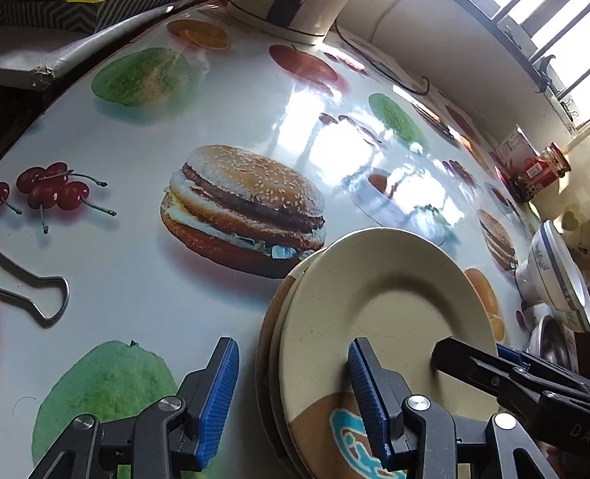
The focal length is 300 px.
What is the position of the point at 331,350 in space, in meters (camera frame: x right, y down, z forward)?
(0.015, 0.044, 0.113)

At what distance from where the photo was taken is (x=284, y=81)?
253 millimetres

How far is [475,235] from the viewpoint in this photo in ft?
0.916

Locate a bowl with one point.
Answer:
(558, 279)

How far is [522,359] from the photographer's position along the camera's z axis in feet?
0.488

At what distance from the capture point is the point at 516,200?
1.476 feet

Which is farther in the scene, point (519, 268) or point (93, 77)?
point (519, 268)

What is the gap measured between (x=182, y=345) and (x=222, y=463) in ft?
0.177

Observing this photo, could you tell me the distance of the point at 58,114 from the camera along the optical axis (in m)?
0.138

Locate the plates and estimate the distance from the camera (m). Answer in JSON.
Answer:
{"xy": [391, 303], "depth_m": 0.144}

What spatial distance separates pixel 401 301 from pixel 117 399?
5.58 inches

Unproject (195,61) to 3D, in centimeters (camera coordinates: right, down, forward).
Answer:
(-8.3, -15.5, 21.6)

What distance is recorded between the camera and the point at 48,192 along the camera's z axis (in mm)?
116

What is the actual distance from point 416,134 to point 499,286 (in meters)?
0.198

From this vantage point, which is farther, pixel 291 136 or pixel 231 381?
pixel 291 136

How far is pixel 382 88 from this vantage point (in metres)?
0.363

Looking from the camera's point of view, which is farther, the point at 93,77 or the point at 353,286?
the point at 93,77

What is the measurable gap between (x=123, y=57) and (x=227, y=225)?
0.601ft

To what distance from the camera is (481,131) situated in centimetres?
57.1
